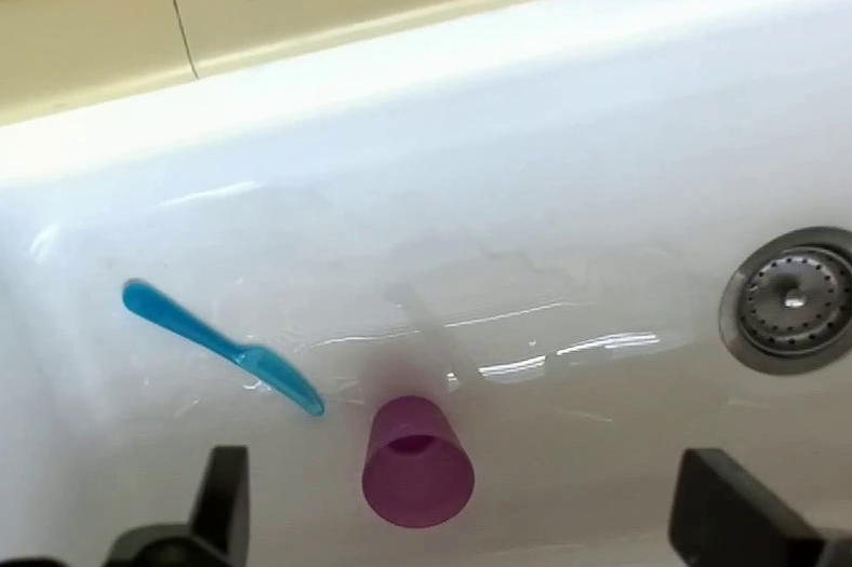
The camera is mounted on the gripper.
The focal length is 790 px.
For the shortest reach from an image edge to the handle, should the arm enter from the left or right edge?
A) left
B) right
A) left
If the purple cup were turned to face away from the handle, which way would it face in the image, left or right?
A) left
B) right
B) right
